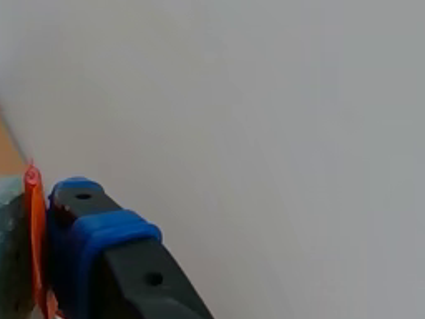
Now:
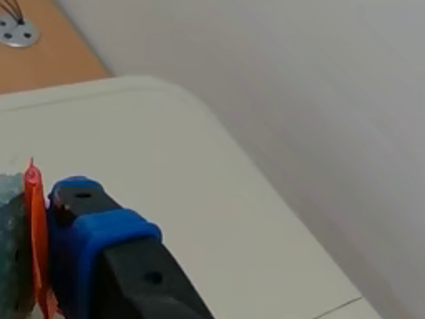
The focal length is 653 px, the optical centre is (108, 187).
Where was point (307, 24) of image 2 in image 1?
[227, 199]
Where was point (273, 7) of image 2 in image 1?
[200, 178]
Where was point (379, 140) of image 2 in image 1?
[273, 308]
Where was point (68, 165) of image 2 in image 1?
hidden
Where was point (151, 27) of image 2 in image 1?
[91, 166]
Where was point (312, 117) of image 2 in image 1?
[221, 276]
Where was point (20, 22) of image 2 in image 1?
out of view
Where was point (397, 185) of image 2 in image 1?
out of view
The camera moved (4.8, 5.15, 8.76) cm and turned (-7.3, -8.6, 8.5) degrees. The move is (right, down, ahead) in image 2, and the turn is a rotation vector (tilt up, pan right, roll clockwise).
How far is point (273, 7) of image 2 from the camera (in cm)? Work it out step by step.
Same point in image 1: (200, 178)
Lens distortion: small
With the camera's turn undone = (200, 178) rotated by (7.3, 8.6, -8.5) degrees = (296, 71)
Parallax in y = 71 - 7 = 64 px
Pixels from centre = 71 - 187 = -116 px
Depth = (focal length * move down - pixels from centre * move ahead) / parallax = (653 * 5.15 - (-116) * 8.76) / 64 = (3362.95 - (-1016.16)) / 64 = 4379.11 / 64 = 68.4 cm
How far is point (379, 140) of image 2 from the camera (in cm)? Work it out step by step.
Same point in image 1: (273, 308)
Lens distortion: small
With the camera's turn undone = (273, 308) rotated by (7.3, 8.6, -8.5) degrees = (390, 194)
Parallax in y = 194 - 140 = 54 px
Pixels from centre = 194 - 187 = 7 px
Depth = (focal length * move down - pixels from centre * move ahead) / parallax = (653 * 5.15 - 7 * 8.76) / 54 = (3362.95 - 61.32) / 54 = 3301.63 / 54 = 61.1 cm
